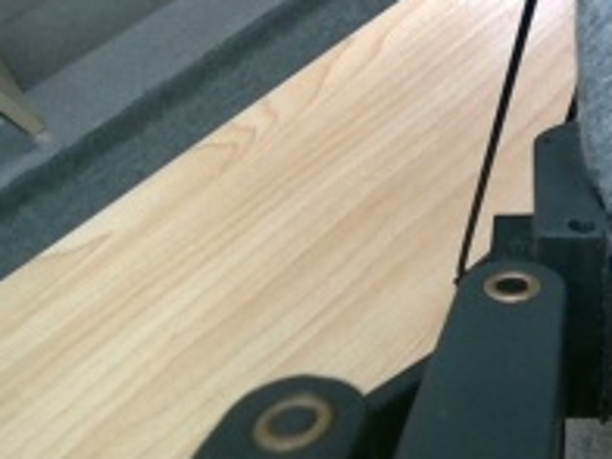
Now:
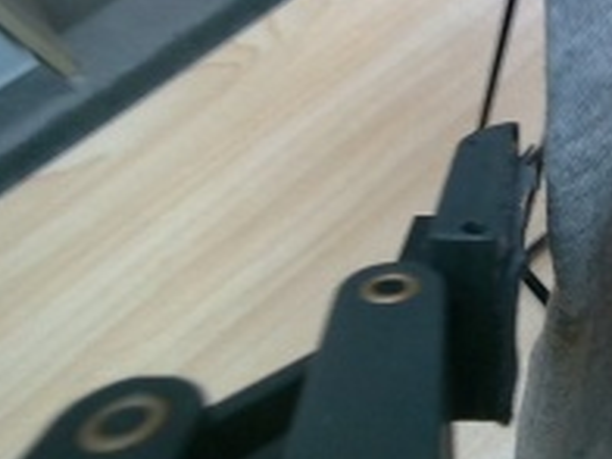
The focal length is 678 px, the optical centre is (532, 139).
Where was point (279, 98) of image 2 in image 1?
[277, 177]
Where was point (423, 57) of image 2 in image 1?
[413, 137]
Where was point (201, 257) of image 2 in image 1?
[207, 333]
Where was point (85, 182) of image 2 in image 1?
[90, 262]
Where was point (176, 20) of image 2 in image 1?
[146, 76]
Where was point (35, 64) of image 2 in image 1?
[0, 122]
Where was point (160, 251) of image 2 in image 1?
[167, 328]
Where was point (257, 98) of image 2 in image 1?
[256, 177]
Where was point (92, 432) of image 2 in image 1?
on the gripper
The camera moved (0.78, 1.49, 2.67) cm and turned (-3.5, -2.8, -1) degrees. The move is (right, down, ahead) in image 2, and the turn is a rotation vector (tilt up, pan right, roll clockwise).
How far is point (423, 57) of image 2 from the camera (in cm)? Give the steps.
In image 1: (413, 137)
Lens distortion: small
With the camera's turn undone = (413, 137) rotated by (3.5, 2.8, 1) degrees = (447, 94)
Shift in y = 94 − 57 = 37 px
Pixels from centre = 94 − 139 = -45 px
Depth = (focal length × move down − pixels from centre × move ahead) / shift = (678 × 1.49 − (-45) × 2.67) / 37 = (1010.22 − (-120.15)) / 37 = 1130.37 / 37 = 30.6 cm
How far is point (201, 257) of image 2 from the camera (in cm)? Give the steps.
In image 1: (207, 333)
Lens distortion: small
With the camera's turn undone = (207, 333) rotated by (3.5, 2.8, 1) degrees = (248, 280)
Shift in x = 248 − 201 = 47 px
Pixels from centre = 248 − 532 = -284 px
Depth = (focal length × move right − pixels from centre × move ahead) / shift = (678 × 0.78 − (-284) × 2.67) / 47 = (528.84 − (-758.28)) / 47 = 1287.12 / 47 = 27.4 cm
